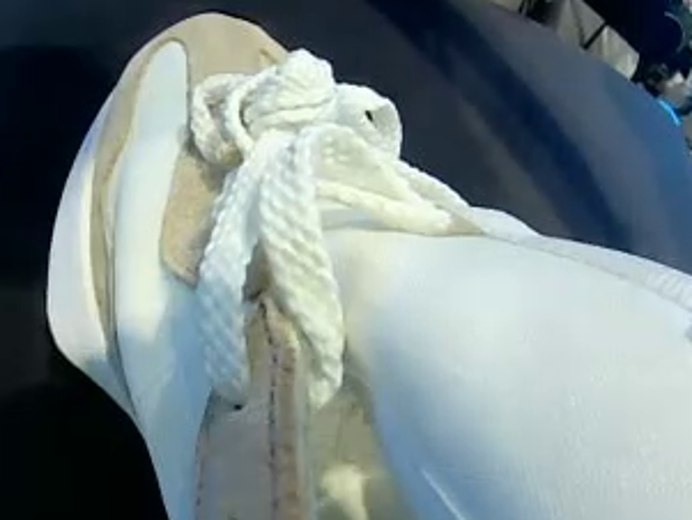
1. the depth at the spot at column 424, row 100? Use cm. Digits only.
32.1
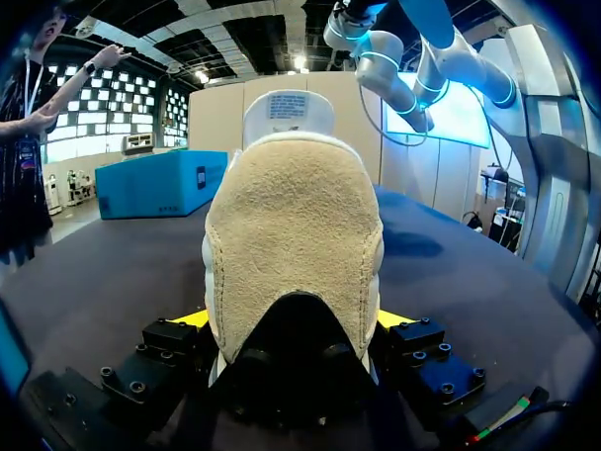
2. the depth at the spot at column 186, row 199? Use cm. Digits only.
39.2
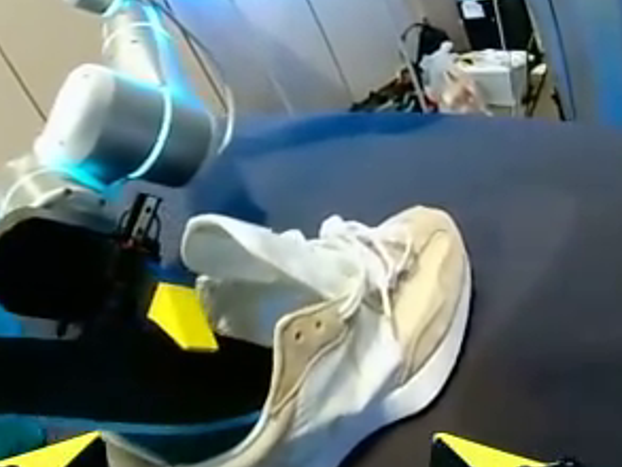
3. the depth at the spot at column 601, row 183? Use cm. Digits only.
35.5
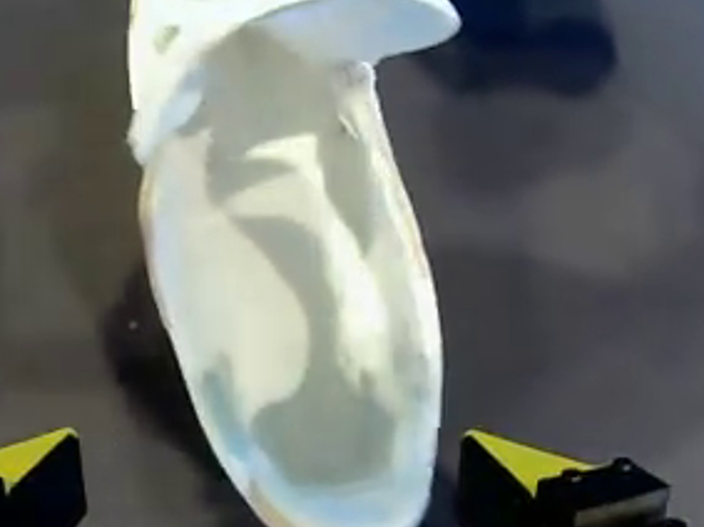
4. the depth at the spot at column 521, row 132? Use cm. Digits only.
27.5
